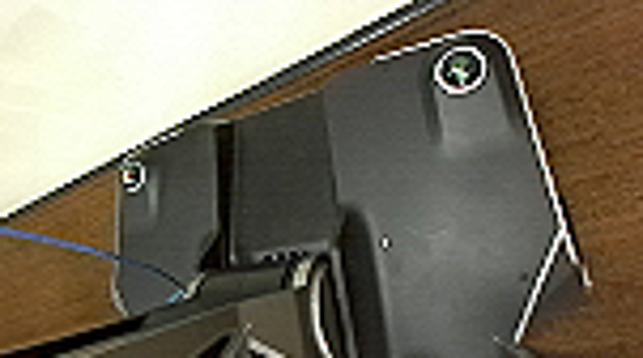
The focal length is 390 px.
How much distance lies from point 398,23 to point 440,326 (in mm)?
566

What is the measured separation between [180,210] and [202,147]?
0.106 metres

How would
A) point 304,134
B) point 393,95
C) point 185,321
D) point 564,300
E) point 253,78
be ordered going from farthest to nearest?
point 253,78 > point 304,134 > point 393,95 > point 564,300 > point 185,321

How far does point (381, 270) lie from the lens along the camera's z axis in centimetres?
43.8

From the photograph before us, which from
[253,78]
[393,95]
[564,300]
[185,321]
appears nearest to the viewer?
[185,321]

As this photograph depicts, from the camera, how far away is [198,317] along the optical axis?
11.46 inches

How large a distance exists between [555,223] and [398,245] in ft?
0.511

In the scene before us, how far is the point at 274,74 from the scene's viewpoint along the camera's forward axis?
0.860 metres

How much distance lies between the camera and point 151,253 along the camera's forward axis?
0.611 meters

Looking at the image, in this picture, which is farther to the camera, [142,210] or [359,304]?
[142,210]

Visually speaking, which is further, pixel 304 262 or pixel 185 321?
pixel 304 262

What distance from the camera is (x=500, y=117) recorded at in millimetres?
422

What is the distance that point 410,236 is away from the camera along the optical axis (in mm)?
436

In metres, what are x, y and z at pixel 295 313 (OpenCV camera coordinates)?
(-0.025, 0.130, 0.372)

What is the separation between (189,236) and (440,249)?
0.365 meters

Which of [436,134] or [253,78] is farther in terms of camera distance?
[253,78]

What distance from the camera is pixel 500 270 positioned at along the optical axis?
0.396 m

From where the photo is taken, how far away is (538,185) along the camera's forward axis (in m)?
0.397

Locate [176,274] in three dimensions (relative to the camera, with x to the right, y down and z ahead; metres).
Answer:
(-0.218, 0.144, 0.573)

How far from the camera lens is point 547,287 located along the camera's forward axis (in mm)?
379

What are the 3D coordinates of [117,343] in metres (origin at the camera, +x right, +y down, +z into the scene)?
(-0.107, 0.086, 0.199)

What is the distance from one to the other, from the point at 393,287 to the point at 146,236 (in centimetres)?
41.4

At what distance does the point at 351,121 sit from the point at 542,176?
0.723ft
